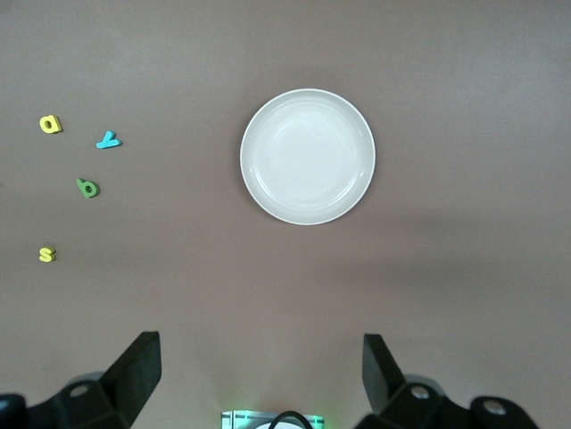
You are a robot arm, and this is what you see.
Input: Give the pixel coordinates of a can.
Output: no can in this image
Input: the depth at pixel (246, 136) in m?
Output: 0.501 m
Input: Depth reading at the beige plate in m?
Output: 0.525 m
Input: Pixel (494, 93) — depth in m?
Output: 0.501 m
